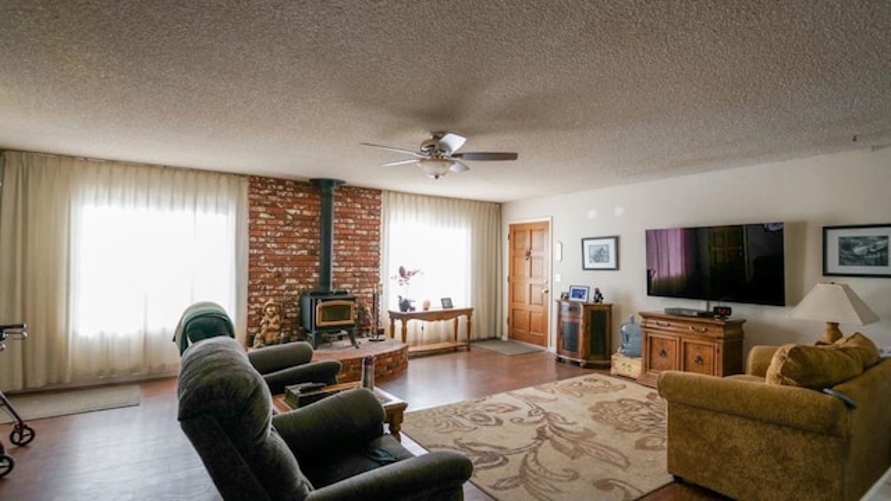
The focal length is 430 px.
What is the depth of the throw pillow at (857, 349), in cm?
266.8
